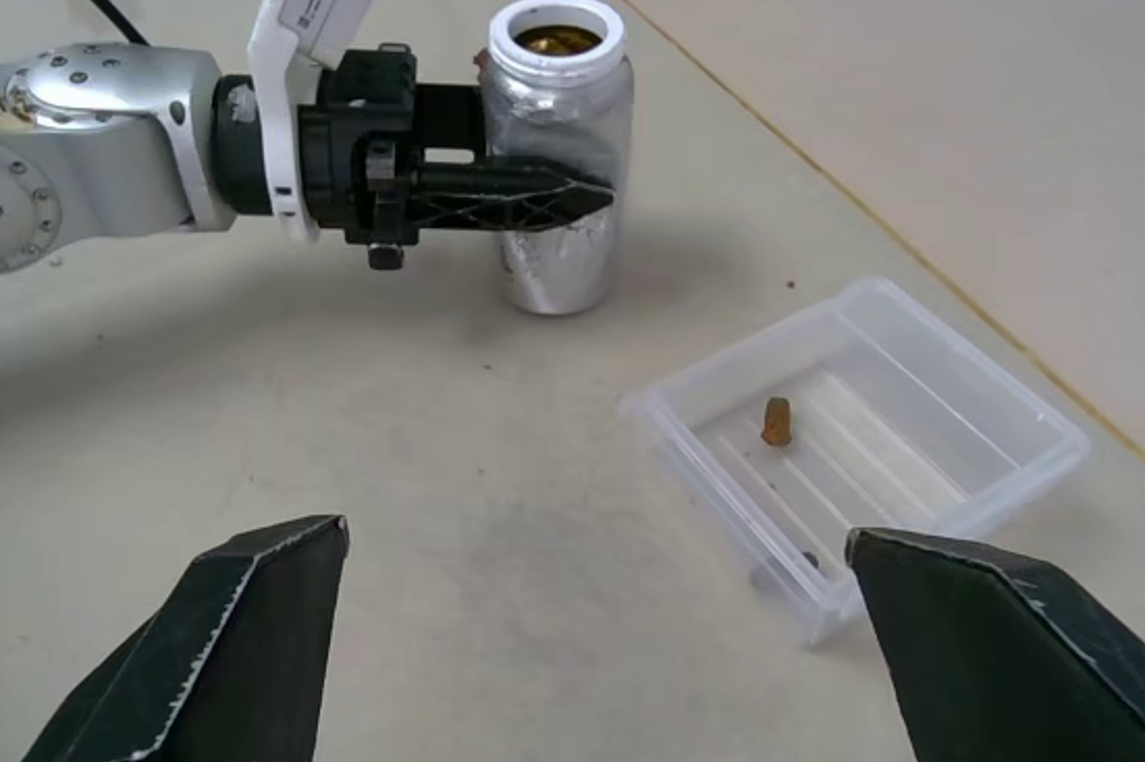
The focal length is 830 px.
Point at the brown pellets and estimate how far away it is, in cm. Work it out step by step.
Location: (557, 40)
Edges: (516, 40), (599, 40)
Span in pixels = 599 − 516 = 83 px
Physical span ≈ 2.9 cm
Distance = focal length × physical span ÷ span in pixels = 830 × 2.9 ÷ 83 = 29.0 cm
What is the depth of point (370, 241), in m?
0.305
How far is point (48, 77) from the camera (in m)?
0.278
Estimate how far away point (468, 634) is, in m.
0.264
